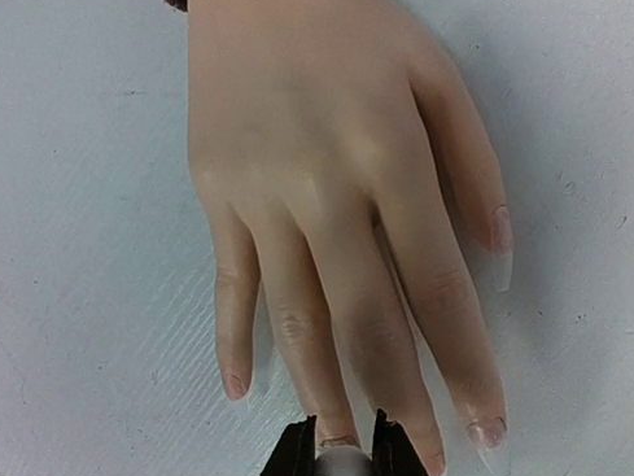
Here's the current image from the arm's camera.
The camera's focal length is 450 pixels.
Relative to the camera, the nails at x=501, y=269 sit at a depth of 4.9 in.
As far as I can tell, the pale handle at x=345, y=467 is 3.0 in from the camera.
In camera coordinates, the surface at x=65, y=209 has a depth of 6.7 in.
Relative to the camera, the surface at x=205, y=147 sits at a depth of 4.8 in.
The actual distance between the nails at x=501, y=269 and the pale handle at x=345, y=467 is close to 3.0 in.
The range offset of the surface at x=154, y=311 beyond the surface at x=551, y=452 is 1.3 in.
Relative to the camera, the surface at x=610, y=97 sits at a depth of 5.1 in.
